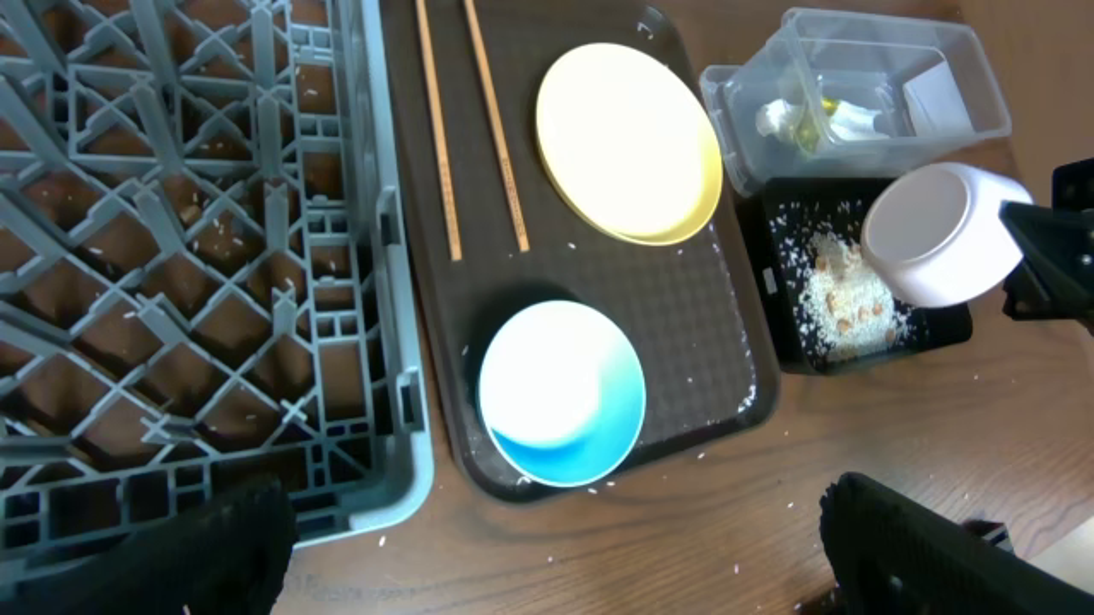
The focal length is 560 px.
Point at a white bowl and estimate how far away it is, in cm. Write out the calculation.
Pixel: (941, 248)
Edges: (930, 306), (956, 165)
Span in pixels = √((956 − 930)² + (306 − 165)²) = 143 px
Real span ≈ 10.9 cm
Depth = focal length × real span / span in pixels = 560 × 10.9 / 143 = 42.7 cm
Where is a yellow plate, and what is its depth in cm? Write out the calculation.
Pixel: (628, 142)
Edges: (550, 68), (705, 222)
Span in pixels = √((705 − 550)² + (222 − 68)²) = 218 px
Real span ≈ 18.6 cm
Depth = focal length × real span / span in pixels = 560 × 18.6 / 218 = 47.8 cm
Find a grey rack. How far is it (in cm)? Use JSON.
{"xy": [207, 376], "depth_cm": 31.5}
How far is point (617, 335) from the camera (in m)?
0.39
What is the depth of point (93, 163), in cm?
31.0
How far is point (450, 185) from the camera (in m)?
0.41
